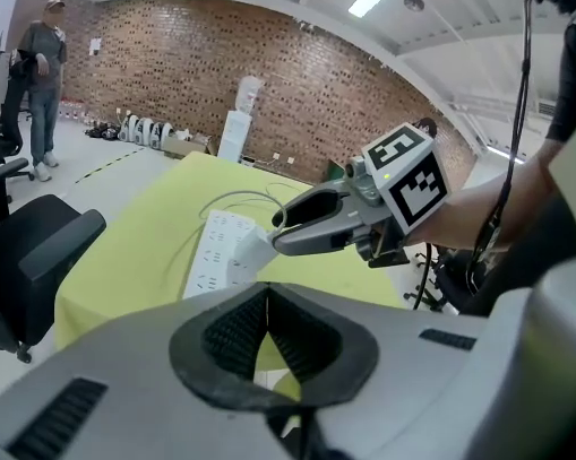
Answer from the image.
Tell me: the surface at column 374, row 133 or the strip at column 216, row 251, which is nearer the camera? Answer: the strip at column 216, row 251
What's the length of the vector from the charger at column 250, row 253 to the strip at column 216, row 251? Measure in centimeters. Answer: 5.6 cm
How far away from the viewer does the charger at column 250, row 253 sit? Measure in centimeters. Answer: 21.6 cm
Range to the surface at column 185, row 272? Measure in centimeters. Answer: 21.0 cm
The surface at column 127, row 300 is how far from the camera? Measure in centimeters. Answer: 14.5 cm
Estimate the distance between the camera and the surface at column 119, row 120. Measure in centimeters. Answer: 162.9 cm
